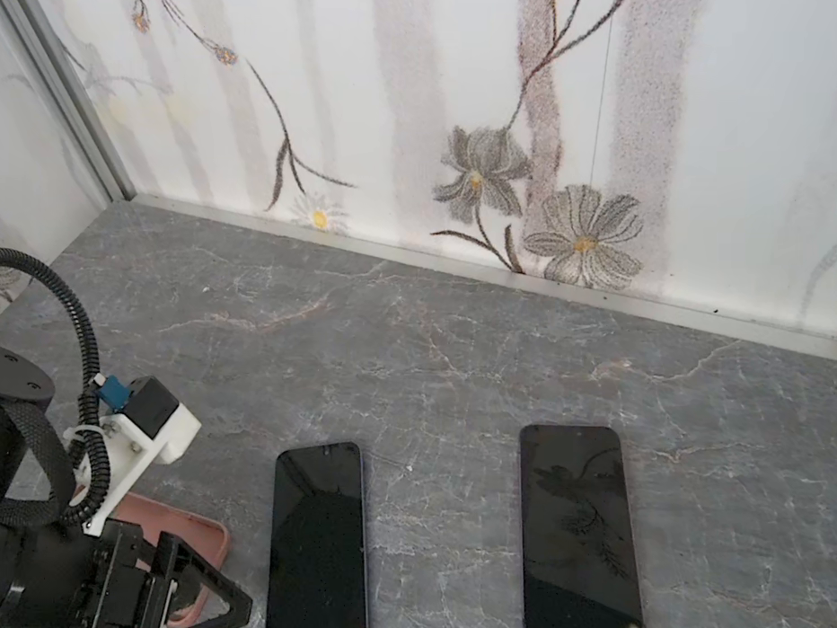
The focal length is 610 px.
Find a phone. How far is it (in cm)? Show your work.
Position in the image: (317, 573)
Edge pixels: (270, 549), (364, 549)
Span in pixels = 364 - 270 = 94 px
Real span: about 6.9 cm
Distance = focal length * real span / span in pixels = 610 * 6.9 / 94 = 44.8 cm
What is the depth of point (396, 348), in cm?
54.5
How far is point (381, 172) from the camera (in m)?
0.607
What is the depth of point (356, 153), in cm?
60.4
